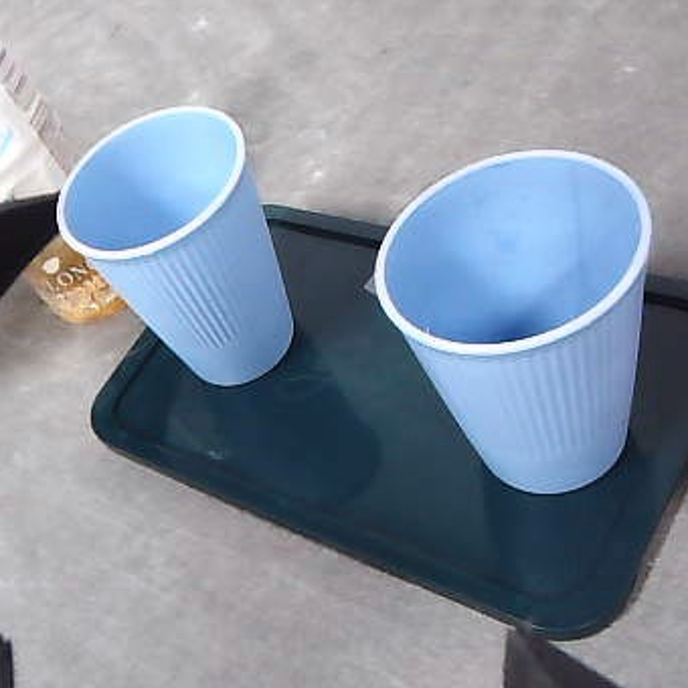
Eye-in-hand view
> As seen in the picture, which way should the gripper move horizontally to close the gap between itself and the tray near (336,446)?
right
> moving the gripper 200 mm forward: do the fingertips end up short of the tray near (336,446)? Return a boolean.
true
